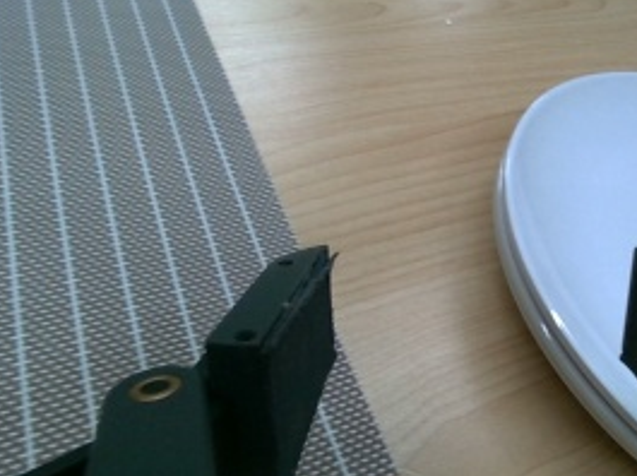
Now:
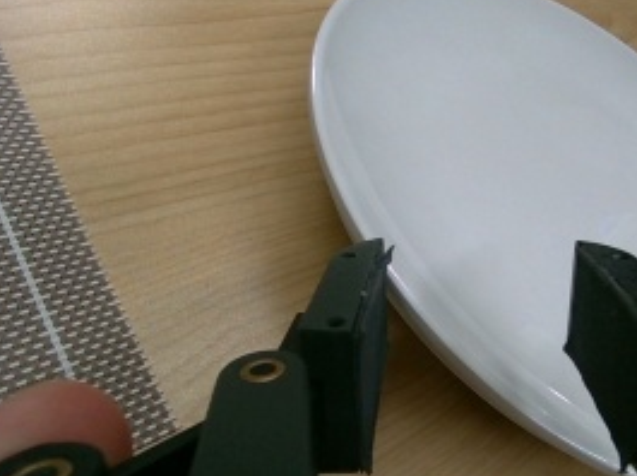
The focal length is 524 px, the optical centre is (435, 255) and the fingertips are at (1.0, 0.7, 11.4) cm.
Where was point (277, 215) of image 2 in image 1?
[463, 301]
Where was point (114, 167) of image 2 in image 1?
[344, 266]
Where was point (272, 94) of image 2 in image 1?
[456, 198]
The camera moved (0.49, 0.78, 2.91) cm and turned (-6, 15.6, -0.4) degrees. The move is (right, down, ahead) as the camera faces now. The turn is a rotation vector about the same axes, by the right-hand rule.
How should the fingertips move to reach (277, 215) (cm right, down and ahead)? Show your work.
In image 1: (463, 301)
Lens distortion: small
Corrected for the turn = (463, 301) rotated by (6, -15.6, 0.4) degrees = (318, 246)
Shift in x = 318 - 277 = 41 px
Pixels from centre = 318 - 435 = -117 px
Depth = (focal length * move right - pixels from centre * move ahead) / shift = (524 * 0.49 - (-117) * 2.91) / 41 = (256.76 - (-340.47)) / 41 = 597.23 / 41 = 14.6 cm
Right of the camera = (x - centre x) * depth / focal length = (277 - 435) * 14.6 / 524 = -4.4 cm
Down from the camera = (y - centre y) * depth / focal length = (215 - 255) * 14.6 / 524 = -1.1 cm
Offset = (right, down, depth) - fingertips = (-4.4, -1.1, 14.6) - (1.0, 0.7, 11.4) = (-5.4, -1.8, 3.2) cm
Between the fingers? no
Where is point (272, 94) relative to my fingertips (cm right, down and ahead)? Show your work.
In image 1: (456, 198)
Lens distortion: small
Corrected for the turn = (456, 198) rotated by (6, -15.6, 0.4) degrees = (311, 139)
Shift in y = 139 - 94 = 45 px
Pixels from centre = 139 - 255 = -116 px
Depth = (focal length * move down - pixels from centre * move ahead) / shift = (524 * 0.78 - (-116) * 2.91) / 45 = (408.72 - (-337.56)) / 45 = 746.28 / 45 = 16.6 cm
Right of the camera = (x - centre x) * depth / focal length = (272 - 435) * 16.6 / 524 = -5.2 cm
Down from the camera = (y - centre y) * depth / focal length = (94 - 255) * 16.6 / 524 = -5.1 cm
Offset = (right, down, depth) - fingertips = (-5.2, -5.1, 16.6) - (1.0, 0.7, 11.4) = (-6.2, -5.8, 5.2) cm
Between the fingers? no
